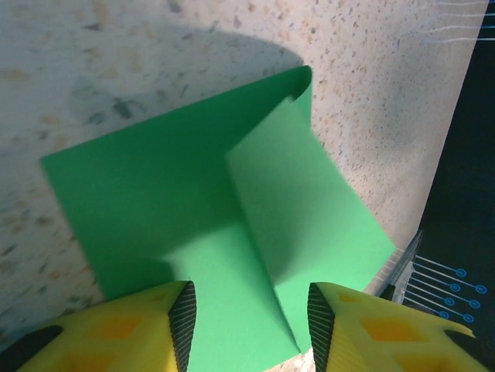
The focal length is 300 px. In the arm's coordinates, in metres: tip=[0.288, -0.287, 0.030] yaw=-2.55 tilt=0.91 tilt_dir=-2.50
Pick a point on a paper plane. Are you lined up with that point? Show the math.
Paper plane: at (193, 194)
Going straight down, the gripper lands at: (211, 272)
Error right in the picture ≈ -0.005 m
Error up in the picture ≈ 0.031 m
Picture right, in the arm's axes = (cos(yaw), sin(yaw)) = (cos(-2.55), sin(-2.55)) = (-0.830, -0.558)
Picture up, in the arm's axes = (-sin(yaw), cos(yaw)) = (0.558, -0.830)
Move = error right * picture right + error up * picture up = -0.005 * (-0.830, -0.558) + 0.031 * (0.558, -0.830) = (0.021, -0.023) m
New position = tip + move = (0.288, -0.287) + (0.021, -0.023) = (0.309, -0.310) m
Distance to move = sqrt(0.021^2 + (-0.023)^2) = 0.031 m
Lined up (within 0.02 m)? 0.031 >= 0.02, so no
